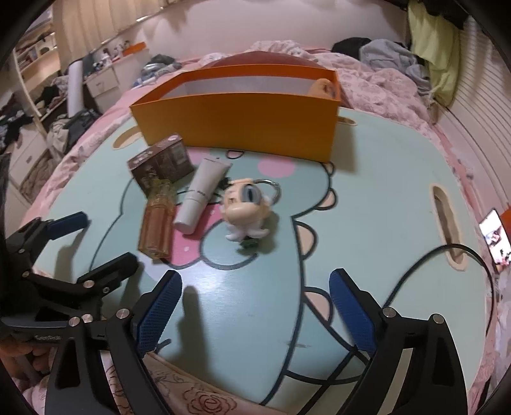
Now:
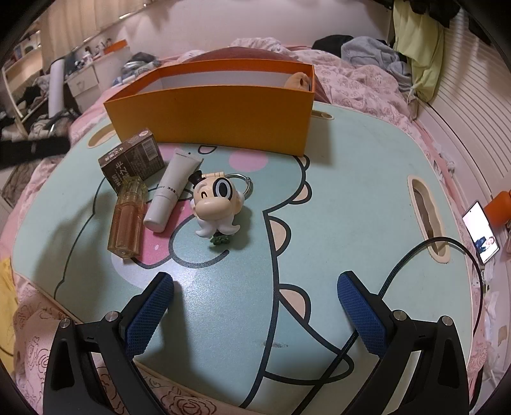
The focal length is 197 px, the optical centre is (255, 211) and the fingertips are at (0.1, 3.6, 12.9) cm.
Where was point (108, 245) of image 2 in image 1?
[138, 245]
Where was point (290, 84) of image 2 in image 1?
[314, 91]
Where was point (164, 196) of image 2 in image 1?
[194, 199]
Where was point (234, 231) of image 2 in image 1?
[262, 235]
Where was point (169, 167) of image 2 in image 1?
[198, 172]
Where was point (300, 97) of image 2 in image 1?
[326, 105]
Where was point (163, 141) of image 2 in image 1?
[190, 145]
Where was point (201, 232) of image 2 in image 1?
[230, 236]
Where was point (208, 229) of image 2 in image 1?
[237, 233]
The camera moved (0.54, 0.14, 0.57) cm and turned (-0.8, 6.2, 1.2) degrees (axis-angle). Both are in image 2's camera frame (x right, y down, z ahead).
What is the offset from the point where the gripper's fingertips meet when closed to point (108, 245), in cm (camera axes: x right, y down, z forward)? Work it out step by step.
Match in image 1: (138, 245)
Lens distortion: too large to triangulate
Depth by eye ≈ 11.2 cm
Right of the camera ≈ -10.7 cm
Down from the camera ≈ 2.4 cm
From the fingertips = (right, down, depth) − fingertips = (-10.7, 2.4, 11.2) − (0.1, 3.6, 12.9) = (-10.8, -1.2, -1.7) cm
If I closed now, would that point be between the fingertips? no
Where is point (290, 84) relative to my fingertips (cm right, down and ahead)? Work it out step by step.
Match in image 1: (314, 91)
Lens distortion: too large to triangulate
Depth by eye ≈ 19.1 cm
Right of the camera ≈ 4.0 cm
Down from the camera ≈ -14.7 cm
From the fingertips = (right, down, depth) − fingertips = (4.0, -14.7, 19.1) − (0.1, 3.6, 12.9) = (3.9, -18.3, 6.2) cm
If I closed now, would that point be between the fingertips? no
